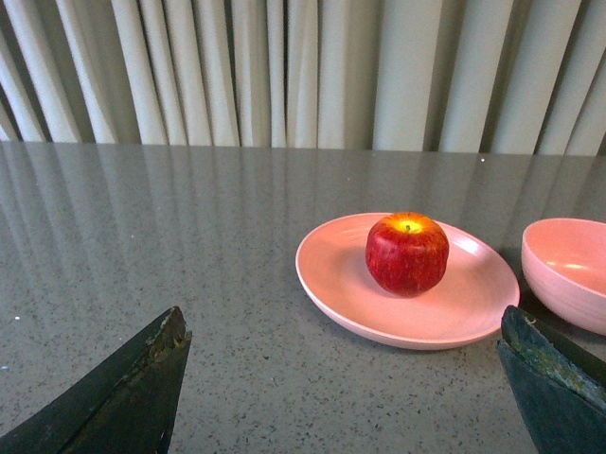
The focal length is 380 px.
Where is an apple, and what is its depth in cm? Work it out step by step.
Location: (407, 243)
Edge pixels: (365, 247), (446, 261)
Size in the image = sqrt((446 - 365)**2 + (261 - 247)**2) = 82 px
Actual size ~ 6.7 cm
Distance from the camera = focal length * actual size / size in the image = 380 * 6.7 / 82 = 31.0 cm
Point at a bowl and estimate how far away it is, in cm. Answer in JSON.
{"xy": [562, 248], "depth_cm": 36.9}
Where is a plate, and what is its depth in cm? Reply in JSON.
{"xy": [459, 312], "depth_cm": 31.8}
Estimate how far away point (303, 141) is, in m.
0.712
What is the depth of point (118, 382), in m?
0.070
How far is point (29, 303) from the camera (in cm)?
32.8
